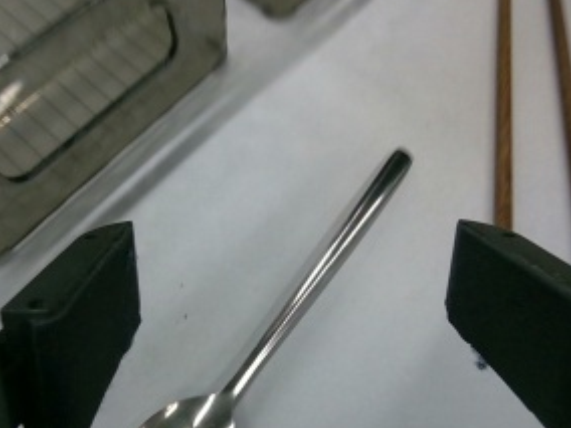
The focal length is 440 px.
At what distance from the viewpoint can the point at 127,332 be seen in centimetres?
8.9

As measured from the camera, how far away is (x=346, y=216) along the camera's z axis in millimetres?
192

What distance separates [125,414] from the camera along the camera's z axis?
0.512 feet

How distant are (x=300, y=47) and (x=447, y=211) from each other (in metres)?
0.109

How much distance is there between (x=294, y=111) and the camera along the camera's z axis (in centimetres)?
21.0

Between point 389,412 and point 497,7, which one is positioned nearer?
point 389,412

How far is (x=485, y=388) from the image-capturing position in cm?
17.1

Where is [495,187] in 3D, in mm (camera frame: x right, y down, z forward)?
(94, -12, 202)

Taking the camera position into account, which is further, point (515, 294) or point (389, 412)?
point (389, 412)

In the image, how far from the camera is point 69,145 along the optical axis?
0.161m

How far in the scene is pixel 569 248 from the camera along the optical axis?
7.70 inches

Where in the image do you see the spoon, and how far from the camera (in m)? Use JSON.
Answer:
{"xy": [306, 306], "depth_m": 0.177}

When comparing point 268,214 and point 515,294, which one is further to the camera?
point 268,214

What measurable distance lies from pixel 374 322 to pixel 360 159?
0.241 ft

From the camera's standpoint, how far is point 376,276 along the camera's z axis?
18.4 cm

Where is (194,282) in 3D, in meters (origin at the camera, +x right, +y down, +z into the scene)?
(-0.038, 0.028, 0.176)

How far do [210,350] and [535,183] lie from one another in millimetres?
163
